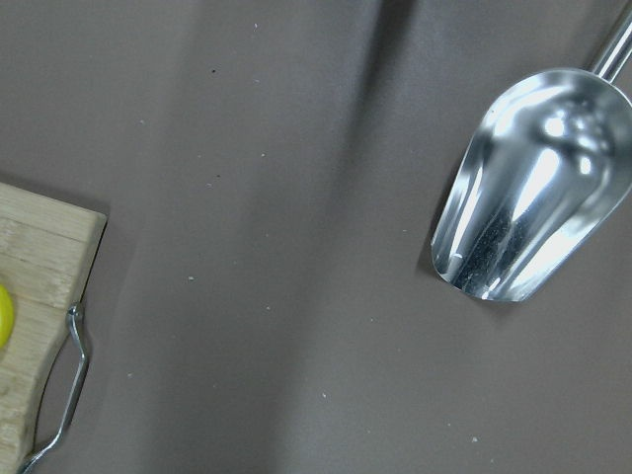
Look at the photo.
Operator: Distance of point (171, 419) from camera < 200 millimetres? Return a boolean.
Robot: false
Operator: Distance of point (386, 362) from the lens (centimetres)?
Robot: 30 centimetres
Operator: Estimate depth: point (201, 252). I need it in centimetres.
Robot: 31 centimetres
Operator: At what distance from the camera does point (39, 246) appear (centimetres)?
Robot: 29 centimetres
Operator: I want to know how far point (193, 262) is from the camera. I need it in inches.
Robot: 12 inches
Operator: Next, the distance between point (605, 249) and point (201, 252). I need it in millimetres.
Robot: 273 millimetres
